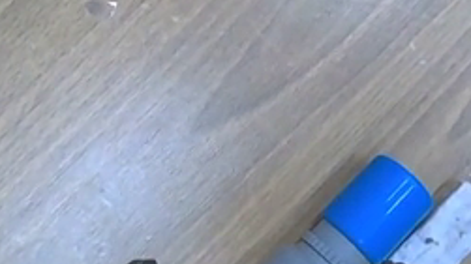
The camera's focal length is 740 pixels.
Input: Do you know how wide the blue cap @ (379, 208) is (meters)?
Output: I'd estimate 0.032 m.
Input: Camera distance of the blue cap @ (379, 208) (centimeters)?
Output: Looks like 25.0 cm.
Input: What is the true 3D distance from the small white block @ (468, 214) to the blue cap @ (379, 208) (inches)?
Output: Around 1.5 in.
